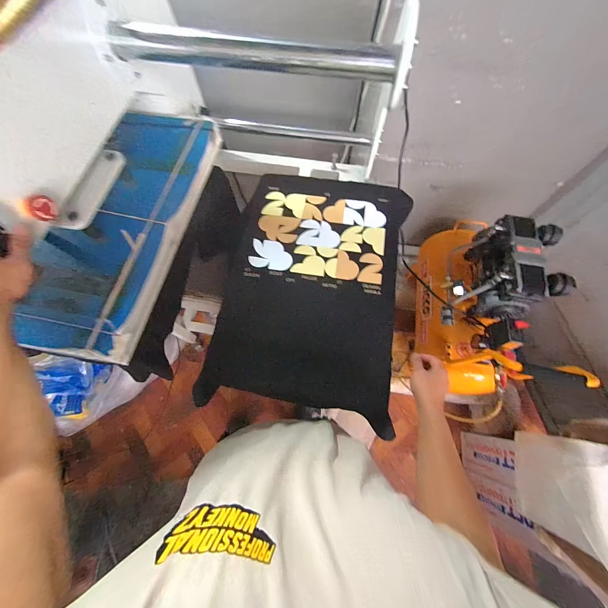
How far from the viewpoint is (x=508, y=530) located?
0.94m

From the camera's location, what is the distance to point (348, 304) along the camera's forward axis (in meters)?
0.61

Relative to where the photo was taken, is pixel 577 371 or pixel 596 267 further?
pixel 596 267

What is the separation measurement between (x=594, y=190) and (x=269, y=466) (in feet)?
4.35

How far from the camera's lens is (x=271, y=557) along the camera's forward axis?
194 millimetres

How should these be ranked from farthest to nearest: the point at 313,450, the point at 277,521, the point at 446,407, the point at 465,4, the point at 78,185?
the point at 446,407, the point at 465,4, the point at 78,185, the point at 313,450, the point at 277,521

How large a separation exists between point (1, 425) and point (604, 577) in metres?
1.21

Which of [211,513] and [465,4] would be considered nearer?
[211,513]

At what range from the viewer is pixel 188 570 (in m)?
0.18

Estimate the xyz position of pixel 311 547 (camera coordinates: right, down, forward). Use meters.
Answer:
(0.006, 0.191, 0.206)

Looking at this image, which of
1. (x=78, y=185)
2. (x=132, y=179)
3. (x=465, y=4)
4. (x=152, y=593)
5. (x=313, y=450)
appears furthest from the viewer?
(x=465, y=4)

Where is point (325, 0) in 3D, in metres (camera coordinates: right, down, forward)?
(0.054, -0.748, 0.647)

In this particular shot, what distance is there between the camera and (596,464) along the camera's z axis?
26.32 inches

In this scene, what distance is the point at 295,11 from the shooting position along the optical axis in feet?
2.22

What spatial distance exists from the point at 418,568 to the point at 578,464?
82.6 centimetres

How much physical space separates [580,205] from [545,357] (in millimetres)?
667

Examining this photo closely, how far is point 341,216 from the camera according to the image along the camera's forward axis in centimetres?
69.0

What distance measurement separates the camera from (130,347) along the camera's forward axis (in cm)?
48.1

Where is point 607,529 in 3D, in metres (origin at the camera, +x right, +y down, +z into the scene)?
(0.737, 0.549, 0.636)

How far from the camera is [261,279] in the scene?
0.64 m

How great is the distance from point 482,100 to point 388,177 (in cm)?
35.4

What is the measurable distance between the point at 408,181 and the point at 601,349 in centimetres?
96.2

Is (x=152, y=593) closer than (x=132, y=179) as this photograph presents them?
Yes
